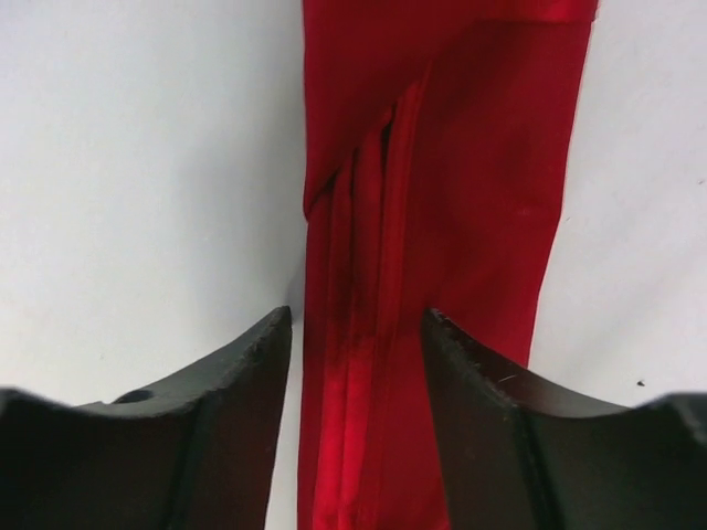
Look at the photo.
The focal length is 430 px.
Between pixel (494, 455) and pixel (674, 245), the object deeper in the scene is pixel (674, 245).
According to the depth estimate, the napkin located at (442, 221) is 14.0 cm from the camera.
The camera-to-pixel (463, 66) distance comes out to 12.5 cm.
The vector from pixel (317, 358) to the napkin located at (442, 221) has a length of 6.1 cm.
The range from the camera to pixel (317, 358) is 14.5 cm.
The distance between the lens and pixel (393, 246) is 13.6 cm.
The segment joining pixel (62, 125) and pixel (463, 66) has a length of 12.0 cm.
